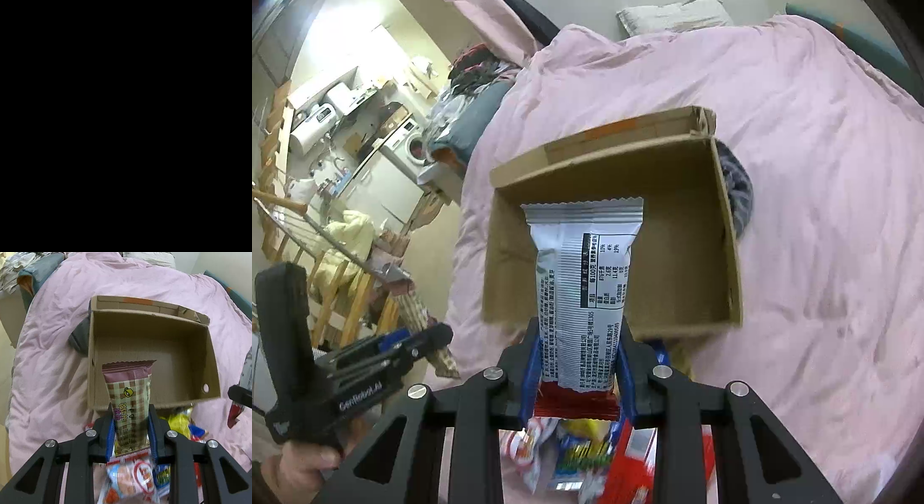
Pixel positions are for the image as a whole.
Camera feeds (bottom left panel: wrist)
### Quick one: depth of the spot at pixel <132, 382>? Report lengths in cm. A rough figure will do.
9

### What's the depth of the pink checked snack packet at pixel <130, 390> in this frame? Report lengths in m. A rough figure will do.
0.09

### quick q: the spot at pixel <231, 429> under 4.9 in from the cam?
no

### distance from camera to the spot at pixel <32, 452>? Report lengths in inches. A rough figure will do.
8

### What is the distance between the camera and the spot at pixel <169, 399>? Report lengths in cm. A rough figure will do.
33

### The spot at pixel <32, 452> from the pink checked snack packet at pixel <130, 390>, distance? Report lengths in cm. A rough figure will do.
26

